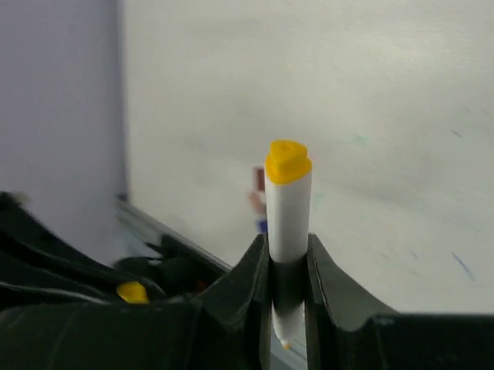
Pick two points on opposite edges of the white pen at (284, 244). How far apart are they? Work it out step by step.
True span ≈ 1.2 cm
Opposite edges: (269, 244), (307, 244)
Span in pixels = 307 - 269 = 38 px
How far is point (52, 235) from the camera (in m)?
0.23
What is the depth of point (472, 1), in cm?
27.5
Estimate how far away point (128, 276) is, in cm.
22.3
